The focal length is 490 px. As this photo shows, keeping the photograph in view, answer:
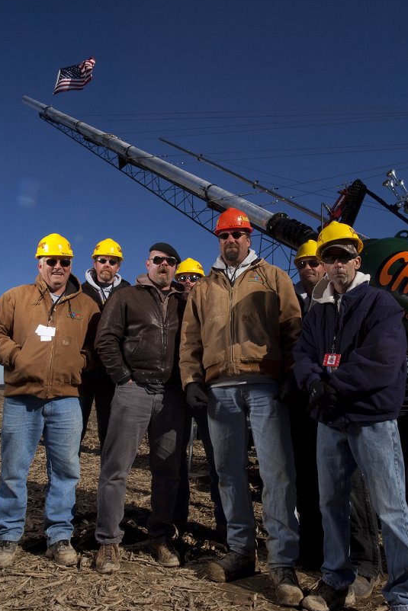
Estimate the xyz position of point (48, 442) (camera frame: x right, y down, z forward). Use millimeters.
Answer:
(-1294, 1139, 4117)

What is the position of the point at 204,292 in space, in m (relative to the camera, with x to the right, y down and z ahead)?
(0.01, -0.11, 4.04)

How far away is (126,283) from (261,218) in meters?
15.9

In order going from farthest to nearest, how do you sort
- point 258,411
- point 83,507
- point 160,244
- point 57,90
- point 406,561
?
point 57,90, point 83,507, point 160,244, point 258,411, point 406,561

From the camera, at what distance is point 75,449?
13.6 ft

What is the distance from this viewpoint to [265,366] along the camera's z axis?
142 inches

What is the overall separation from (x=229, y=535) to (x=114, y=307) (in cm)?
204

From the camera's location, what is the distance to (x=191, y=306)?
4066mm

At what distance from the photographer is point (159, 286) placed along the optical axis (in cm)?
442

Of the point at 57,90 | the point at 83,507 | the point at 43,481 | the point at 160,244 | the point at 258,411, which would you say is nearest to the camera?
the point at 258,411

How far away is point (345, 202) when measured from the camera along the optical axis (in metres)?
11.8

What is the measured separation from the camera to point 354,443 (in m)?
3.02

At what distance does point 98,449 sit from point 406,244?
6.77m

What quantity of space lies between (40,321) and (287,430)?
222 cm

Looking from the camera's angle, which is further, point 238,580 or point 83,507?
point 83,507

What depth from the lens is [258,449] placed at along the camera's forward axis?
3.57 m

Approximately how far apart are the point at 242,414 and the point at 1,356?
199 cm

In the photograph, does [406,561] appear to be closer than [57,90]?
Yes

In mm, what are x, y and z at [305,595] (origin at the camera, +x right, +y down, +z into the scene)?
(696, 1985, 3347)

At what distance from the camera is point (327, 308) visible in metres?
3.32

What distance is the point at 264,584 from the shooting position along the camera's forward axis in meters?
3.52

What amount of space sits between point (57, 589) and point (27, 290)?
232 cm

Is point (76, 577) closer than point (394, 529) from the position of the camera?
No
